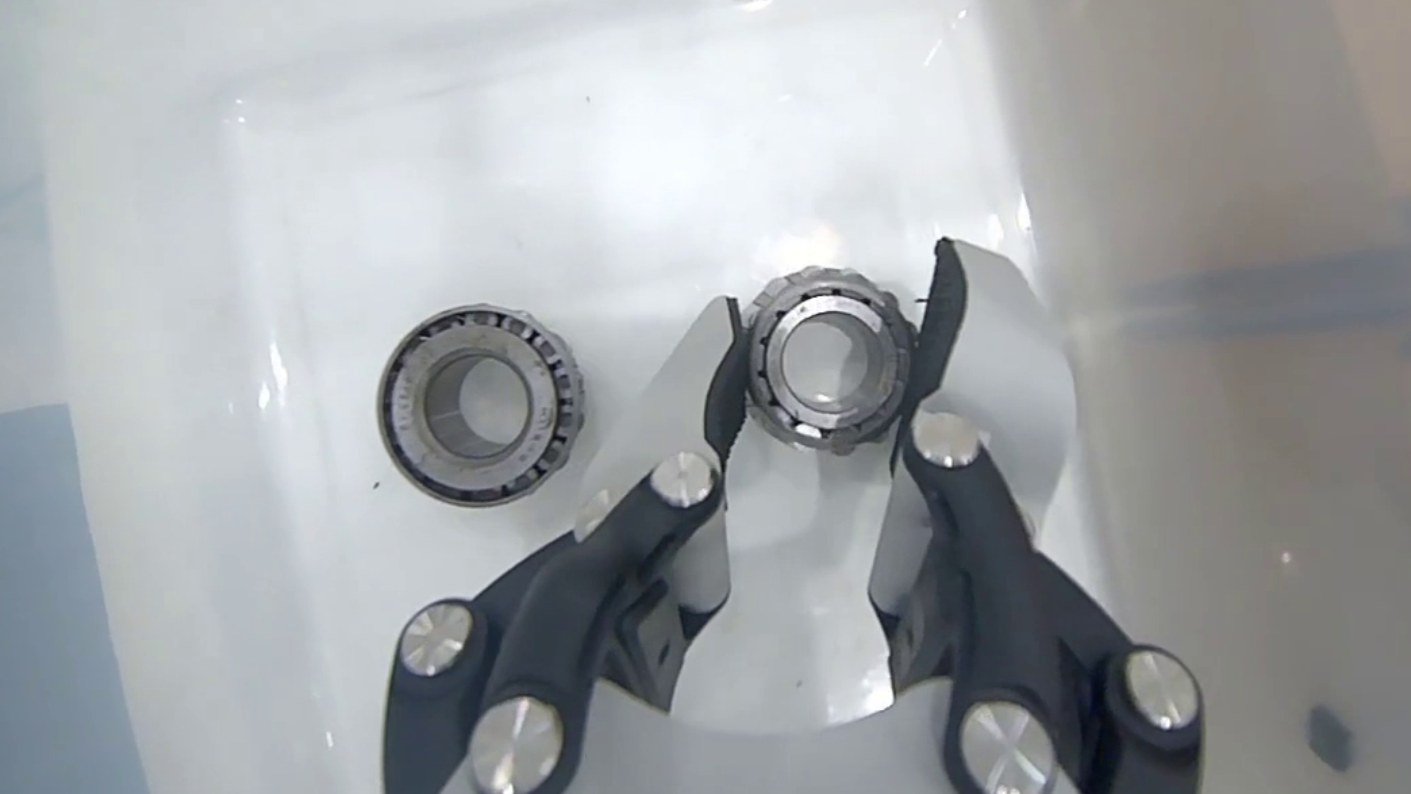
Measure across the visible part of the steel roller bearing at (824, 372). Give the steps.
True span ≈ 3.3 cm
Opposite edges: (814, 448), (839, 271)
Span in the image = √((839 − 814)² + (448 − 271)²) = 179 px
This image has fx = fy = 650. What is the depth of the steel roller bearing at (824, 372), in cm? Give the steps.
Distance = focal length × true span ÷ span in the image = 650 × 3.3 ÷ 179 = 12.0 cm
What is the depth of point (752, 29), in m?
0.141
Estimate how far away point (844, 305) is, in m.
0.118
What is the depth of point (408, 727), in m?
0.063
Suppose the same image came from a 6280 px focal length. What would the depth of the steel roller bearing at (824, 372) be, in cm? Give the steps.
Distance = focal length × true span ÷ span in the image = 6280 × 3.3 ÷ 179 = 115.8 cm
